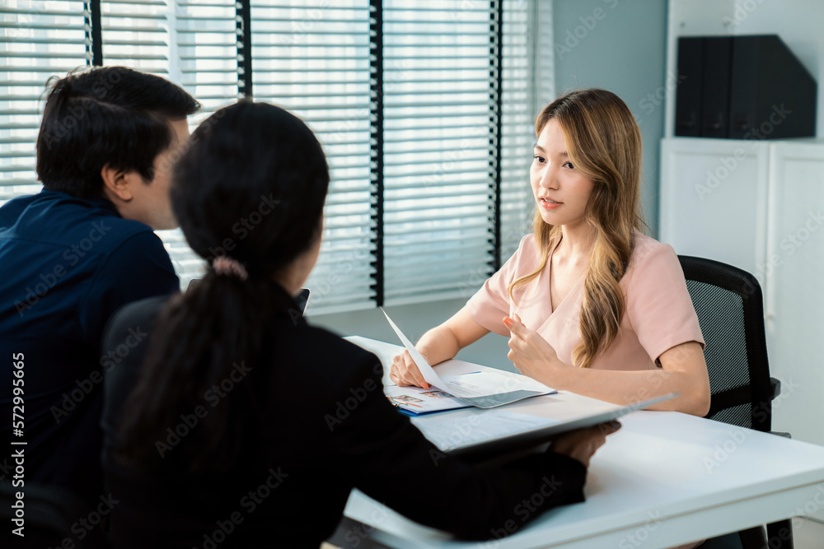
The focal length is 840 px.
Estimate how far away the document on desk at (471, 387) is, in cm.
157.2
